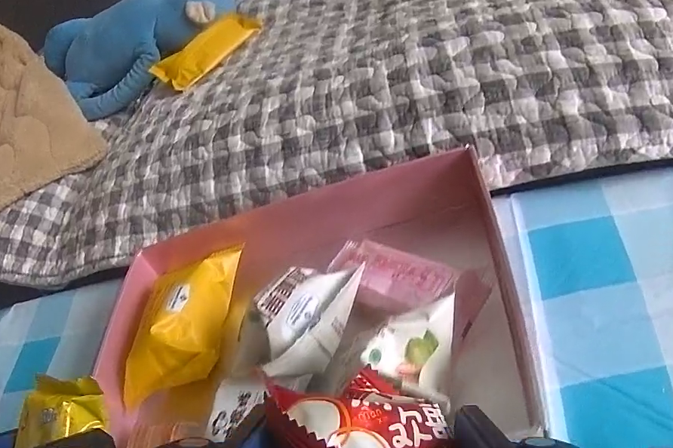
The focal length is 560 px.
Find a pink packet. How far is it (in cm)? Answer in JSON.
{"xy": [397, 270], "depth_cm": 30.5}
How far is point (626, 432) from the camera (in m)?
0.231
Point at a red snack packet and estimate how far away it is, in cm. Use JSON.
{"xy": [362, 446], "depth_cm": 11.4}
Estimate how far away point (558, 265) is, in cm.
30.9
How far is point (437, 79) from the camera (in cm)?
36.9
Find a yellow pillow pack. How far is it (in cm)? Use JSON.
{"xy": [178, 321], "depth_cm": 32.5}
